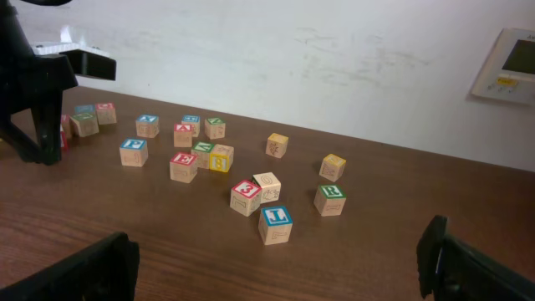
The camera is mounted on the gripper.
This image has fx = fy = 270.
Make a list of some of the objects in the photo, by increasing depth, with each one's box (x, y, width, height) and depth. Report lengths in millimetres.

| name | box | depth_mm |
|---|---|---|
| wooden alphabet block | [258, 206, 35, 39] | 302 |
| wooden alphabet block | [230, 180, 32, 37] | 339 |
| wooden alphabet block | [313, 185, 33, 32] | 361 |
| wooden alphabet block | [252, 172, 29, 31] | 369 |
| wooden alphabet block | [170, 152, 27, 31] | 383 |
| wooden alphabet block | [120, 139, 28, 28] | 397 |
| wooden alphabet block | [191, 141, 24, 28] | 420 |
| wooden alphabet block | [210, 145, 24, 27] | 420 |
| wooden alphabet block | [319, 154, 27, 27] | 443 |
| wooden alphabet block | [70, 113, 29, 24] | 457 |
| wooden alphabet block | [174, 124, 19, 23] | 471 |
| wooden alphabet block | [136, 115, 23, 23] | 477 |
| wooden alphabet block | [266, 133, 22, 25] | 485 |
| wooden alphabet block | [74, 105, 21, 10] | 490 |
| wooden alphabet block | [96, 103, 21, 22] | 502 |
| wooden alphabet block | [181, 115, 20, 22] | 503 |
| white wall thermostat | [471, 28, 64, 77] | 505 |
| wooden alphabet block | [205, 118, 21, 22] | 513 |

